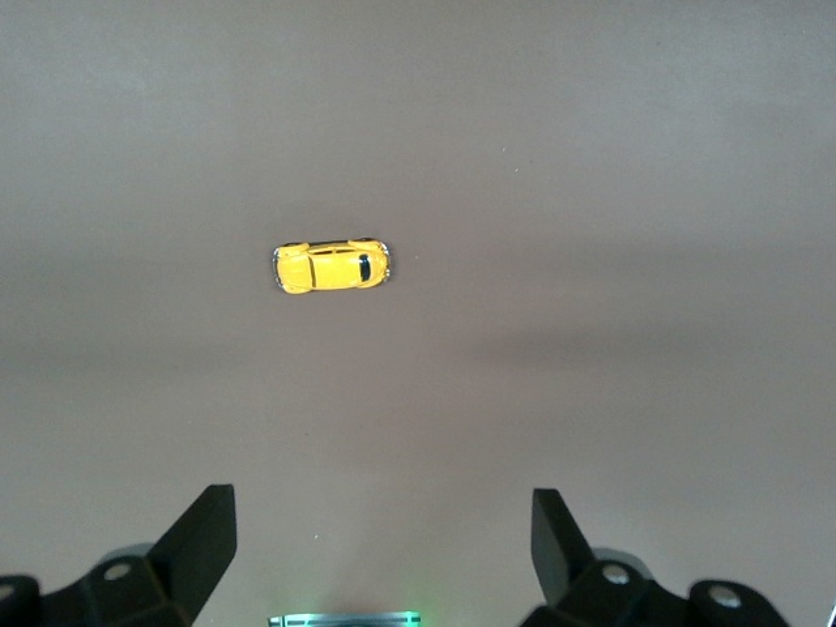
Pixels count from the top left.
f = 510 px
Input: Can I get the width of the car?
Output: 4.5 cm
Input: Please tell me how long the car is.
Output: 10.9 cm
